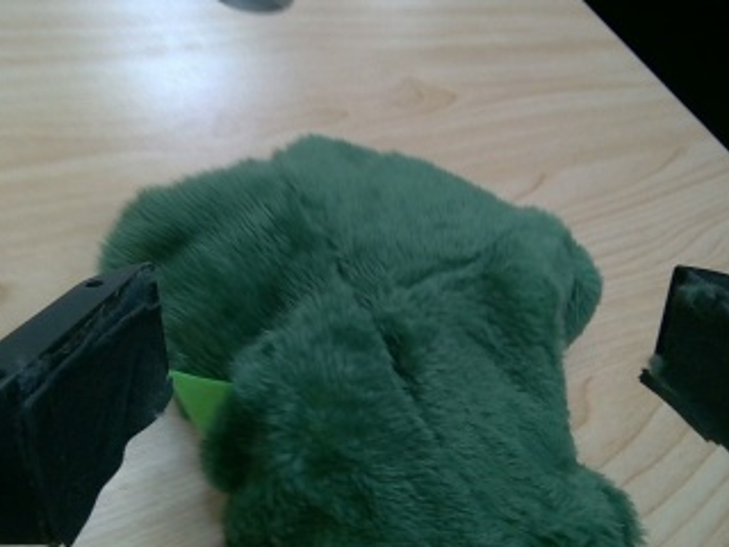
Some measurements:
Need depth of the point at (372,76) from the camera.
roughly 259 mm

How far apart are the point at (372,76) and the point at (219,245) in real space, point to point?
roughly 168 mm

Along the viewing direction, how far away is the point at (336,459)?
roughly 101 mm

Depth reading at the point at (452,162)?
roughly 238 mm

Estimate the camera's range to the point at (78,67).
roughly 207 mm

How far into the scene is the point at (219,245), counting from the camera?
roughly 127 mm

